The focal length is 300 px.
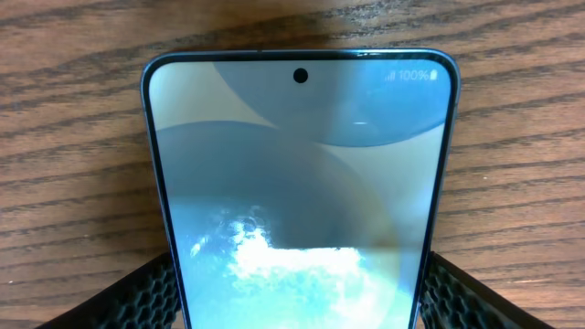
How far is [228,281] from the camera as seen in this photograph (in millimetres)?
88

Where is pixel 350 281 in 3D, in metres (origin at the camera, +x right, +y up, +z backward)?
(0.017, -0.035, -0.088)

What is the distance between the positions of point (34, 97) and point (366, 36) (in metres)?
0.09

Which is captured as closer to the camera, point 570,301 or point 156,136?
point 156,136

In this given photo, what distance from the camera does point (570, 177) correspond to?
9.0cm

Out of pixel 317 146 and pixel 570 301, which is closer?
pixel 317 146

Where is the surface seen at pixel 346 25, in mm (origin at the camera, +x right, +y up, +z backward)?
(13, 34, -73)

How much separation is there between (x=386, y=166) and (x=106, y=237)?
0.09 m

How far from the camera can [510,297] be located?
4.22 inches

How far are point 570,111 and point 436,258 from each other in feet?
0.18

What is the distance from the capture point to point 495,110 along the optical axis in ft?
0.27

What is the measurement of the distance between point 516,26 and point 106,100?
107 mm

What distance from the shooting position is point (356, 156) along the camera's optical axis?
0.07 m

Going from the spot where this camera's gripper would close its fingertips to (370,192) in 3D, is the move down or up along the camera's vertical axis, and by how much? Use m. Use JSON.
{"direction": "up", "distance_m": 0.026}

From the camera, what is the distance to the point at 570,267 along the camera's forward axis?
10.3 cm

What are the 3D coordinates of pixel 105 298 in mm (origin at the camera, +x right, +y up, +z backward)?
(-41, -29, -64)

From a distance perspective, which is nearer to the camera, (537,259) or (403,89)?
(403,89)

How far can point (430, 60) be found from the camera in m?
0.07

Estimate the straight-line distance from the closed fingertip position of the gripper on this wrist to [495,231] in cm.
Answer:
6.8

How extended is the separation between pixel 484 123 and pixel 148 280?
101 millimetres

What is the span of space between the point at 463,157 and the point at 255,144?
0.06 m

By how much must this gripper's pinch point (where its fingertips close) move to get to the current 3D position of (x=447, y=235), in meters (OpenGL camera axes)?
(0.051, 0.011, -0.001)

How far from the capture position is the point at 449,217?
0.09 metres

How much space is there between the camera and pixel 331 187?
7.8 centimetres

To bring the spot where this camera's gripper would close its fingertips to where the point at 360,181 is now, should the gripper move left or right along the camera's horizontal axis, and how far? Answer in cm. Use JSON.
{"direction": "right", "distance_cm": 1.9}
